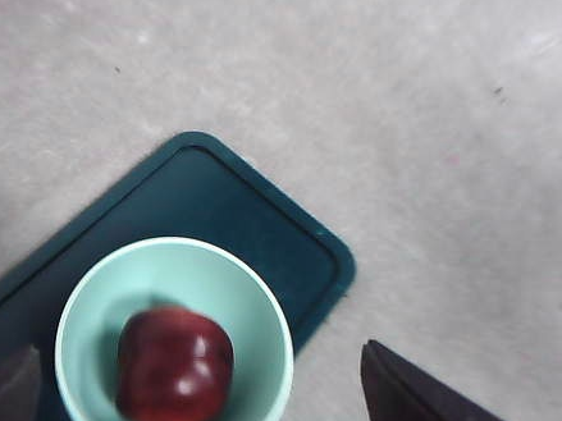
Which half of a non-mirrored copy of this photo contains the red apple, right or left?
left

Suppose two grippers wait at opposite side edges of the image. Which one, right or left, has the longer reach to the red apple?
right

If only the right half of the picture were kept, would the part of the pale green bowl at (x=191, y=274) be cropped out?
yes

